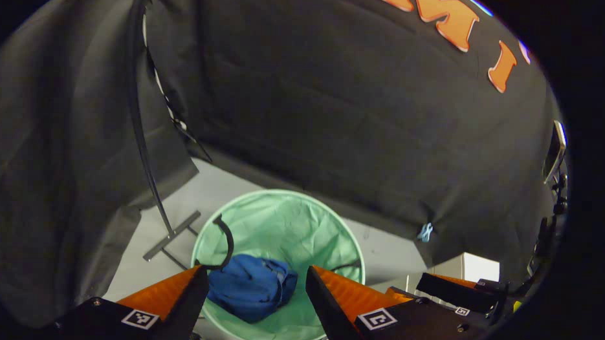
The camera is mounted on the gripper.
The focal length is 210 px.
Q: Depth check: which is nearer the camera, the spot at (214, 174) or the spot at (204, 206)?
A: Checking the spot at (214, 174) against the spot at (204, 206), the one with less depth is the spot at (204, 206).
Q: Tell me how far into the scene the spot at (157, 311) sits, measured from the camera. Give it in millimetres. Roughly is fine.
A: Looking through the camera, the spot at (157, 311) is about 60 mm away.
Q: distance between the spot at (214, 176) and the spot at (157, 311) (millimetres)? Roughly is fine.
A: The spot at (214, 176) and the spot at (157, 311) sit about 516 mm from each other.
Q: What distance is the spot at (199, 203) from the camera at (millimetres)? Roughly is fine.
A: The range from the camera to the spot at (199, 203) is 471 mm.
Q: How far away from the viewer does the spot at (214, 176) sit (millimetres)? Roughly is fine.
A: The distance between the lens and the spot at (214, 176) is 541 mm.
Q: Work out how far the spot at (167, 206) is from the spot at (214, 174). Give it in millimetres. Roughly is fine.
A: Going straight from the spot at (167, 206) to the spot at (214, 174) covers 169 mm.
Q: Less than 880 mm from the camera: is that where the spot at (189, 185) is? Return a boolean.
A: true
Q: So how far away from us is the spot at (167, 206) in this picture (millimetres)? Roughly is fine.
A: The image puts the spot at (167, 206) at a depth of 436 mm.
